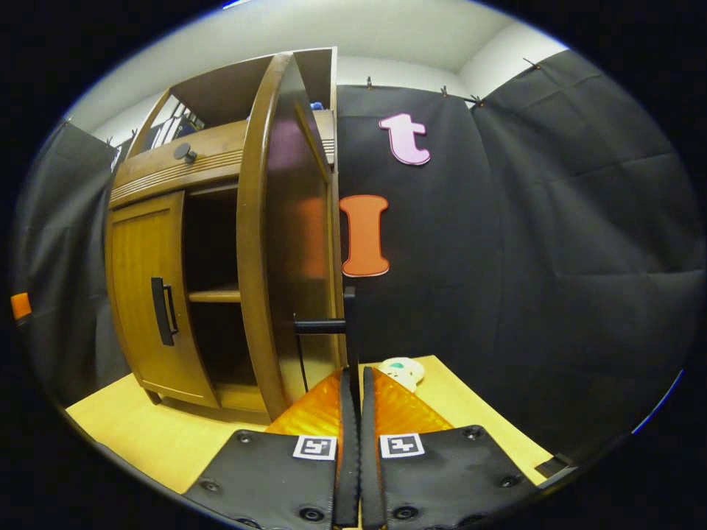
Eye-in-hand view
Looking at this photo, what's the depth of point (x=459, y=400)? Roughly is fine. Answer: Depth: 19 in.
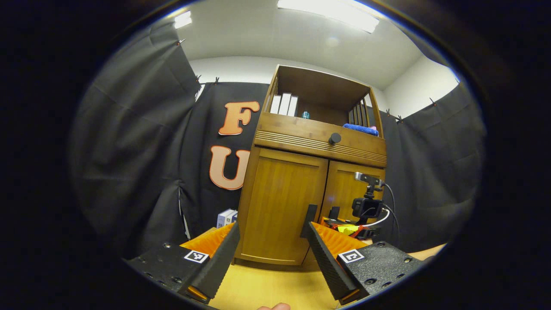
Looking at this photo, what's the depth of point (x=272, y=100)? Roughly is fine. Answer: Depth: 25 in.
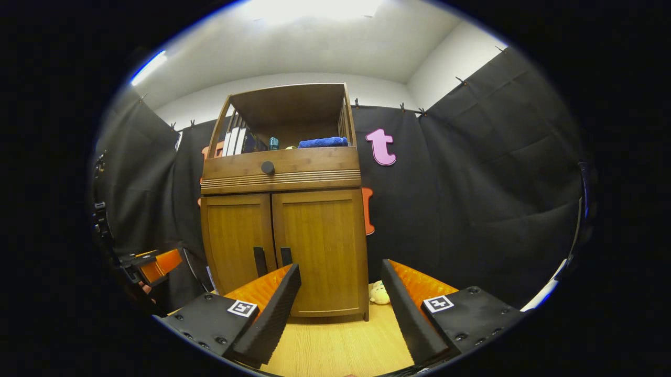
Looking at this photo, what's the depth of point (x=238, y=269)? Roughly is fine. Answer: Depth: 17 in.
